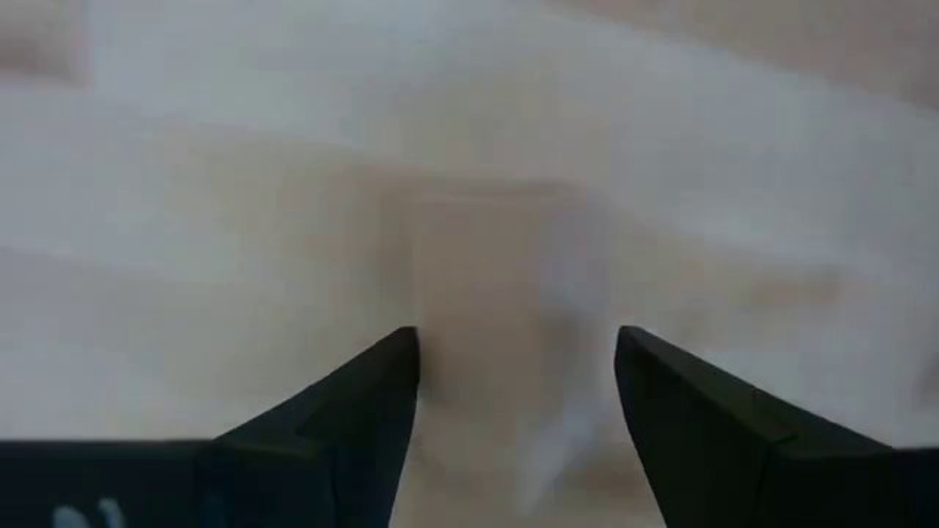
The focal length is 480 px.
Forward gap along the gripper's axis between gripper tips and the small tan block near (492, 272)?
0.018 metres
